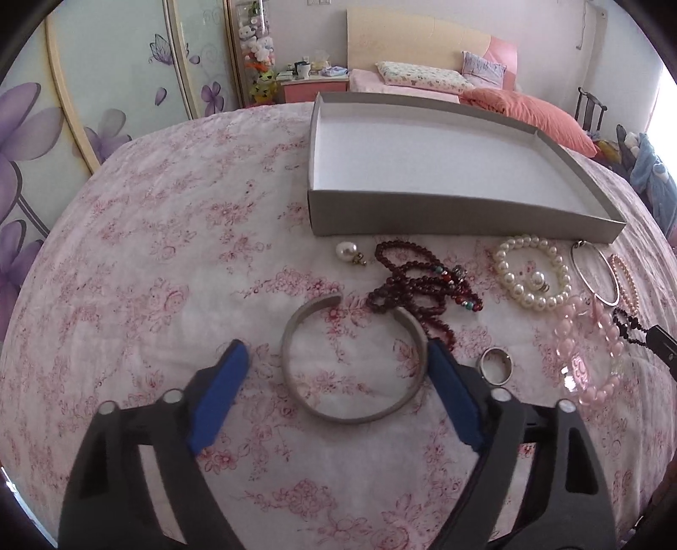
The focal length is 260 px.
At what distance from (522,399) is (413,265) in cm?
10.0

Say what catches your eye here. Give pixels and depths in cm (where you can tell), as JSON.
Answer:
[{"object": "silver ring", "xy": [496, 365]}, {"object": "silver cuff bangle", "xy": [353, 360]}, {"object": "white pearl bracelet", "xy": [531, 271]}, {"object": "dark red bead strand", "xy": [419, 288]}, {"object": "loose pearl earring", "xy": [349, 253], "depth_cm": 14.5}, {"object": "grey tray", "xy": [423, 220], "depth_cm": 14.8}]

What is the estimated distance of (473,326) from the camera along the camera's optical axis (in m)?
0.125

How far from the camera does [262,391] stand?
4.24 inches

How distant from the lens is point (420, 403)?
0.341ft

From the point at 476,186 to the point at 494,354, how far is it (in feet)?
0.491

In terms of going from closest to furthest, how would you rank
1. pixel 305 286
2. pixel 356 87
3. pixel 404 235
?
pixel 305 286 < pixel 404 235 < pixel 356 87

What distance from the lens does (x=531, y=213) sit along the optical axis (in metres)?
0.138

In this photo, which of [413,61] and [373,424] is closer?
[373,424]

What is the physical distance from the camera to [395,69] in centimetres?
129.4

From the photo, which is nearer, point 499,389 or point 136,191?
point 499,389

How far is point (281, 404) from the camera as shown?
0.343 ft

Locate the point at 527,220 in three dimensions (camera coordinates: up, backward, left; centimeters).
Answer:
(3.9, -14.5, -13.3)

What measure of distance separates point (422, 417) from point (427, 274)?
7.9cm

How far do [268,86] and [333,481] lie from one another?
2104 millimetres

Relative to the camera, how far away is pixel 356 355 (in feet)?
0.388

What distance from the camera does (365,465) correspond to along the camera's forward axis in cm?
8.9

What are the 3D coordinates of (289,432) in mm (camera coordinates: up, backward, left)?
(-68, -97, 21)
